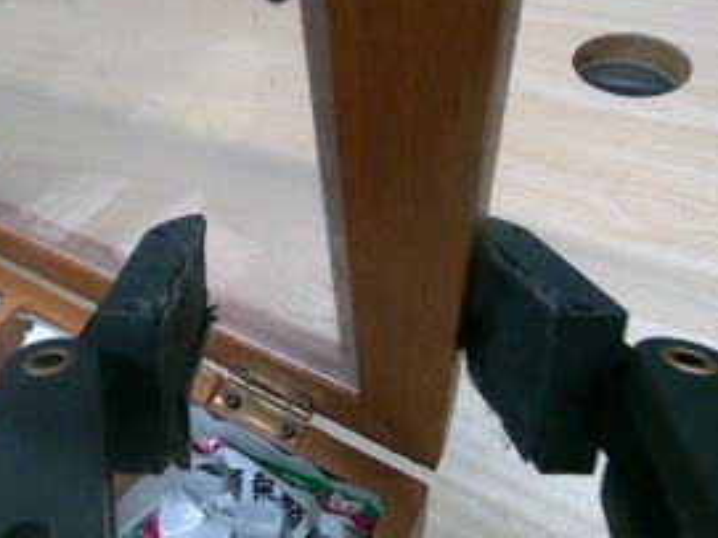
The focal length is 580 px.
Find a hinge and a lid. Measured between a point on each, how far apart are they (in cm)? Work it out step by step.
Hinge: at (250, 398), depth ≈ 14.2 cm
Lid: at (33, 62), depth ≈ 9.6 cm
Difference in the image plane ≈ 7.8 cm
Depth difference = 14.2 − 9.6 = 4.6 cm
Total distance = √(difference in the image plane² + depth difference²) = √(7.8² + 4.6²) = 9.1 cm
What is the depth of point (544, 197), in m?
0.231
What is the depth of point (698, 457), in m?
0.052
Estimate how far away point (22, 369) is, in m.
0.064
